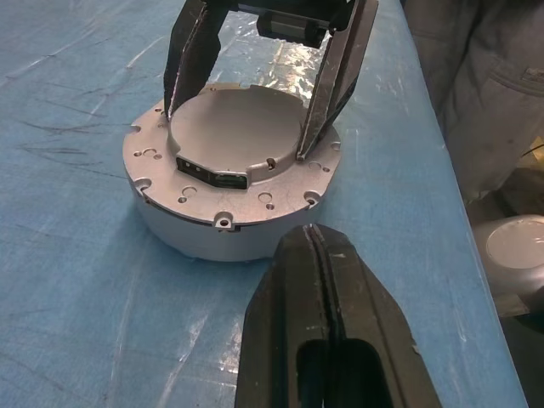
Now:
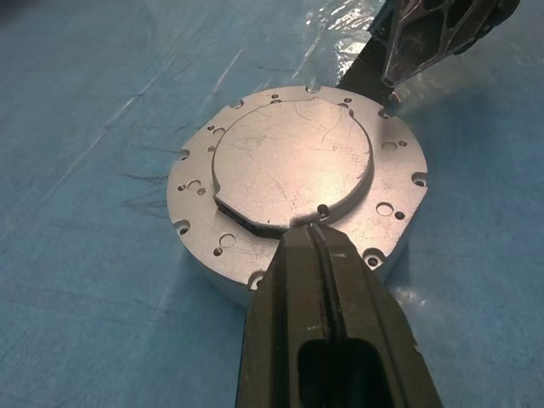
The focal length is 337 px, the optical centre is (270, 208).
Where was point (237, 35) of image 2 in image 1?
[160, 23]
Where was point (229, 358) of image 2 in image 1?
[100, 273]
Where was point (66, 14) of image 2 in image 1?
out of view
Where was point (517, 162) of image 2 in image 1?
[359, 155]
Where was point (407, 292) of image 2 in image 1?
hidden
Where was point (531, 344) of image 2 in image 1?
hidden
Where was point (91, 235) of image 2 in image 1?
out of view
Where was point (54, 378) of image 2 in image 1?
out of view
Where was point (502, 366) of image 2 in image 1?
hidden
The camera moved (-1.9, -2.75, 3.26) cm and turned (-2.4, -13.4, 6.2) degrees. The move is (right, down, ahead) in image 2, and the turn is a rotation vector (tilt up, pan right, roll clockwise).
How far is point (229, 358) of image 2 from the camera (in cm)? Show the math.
Match in image 1: (100, 273)
Lens distortion: small
Without the rotation = (100, 273) rotated by (2.4, 13.4, -6.2) degrees = (197, 266)
Shift in y = 266 - 358 = -92 px
Pixels from centre = 266 - 208 = 58 px
Depth = (focal length × move down - pixels from centre × move ahead) / shift = (337 × (-2.75) - 58 × 3.26) / (-92) = (-926.75 - 189.08) / (-92) = -1115.83 / (-92) = 12.1 cm
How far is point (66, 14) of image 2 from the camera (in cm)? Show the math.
Match in image 1: out of view, so can't triangulate
Depth ≈ 37.1 cm
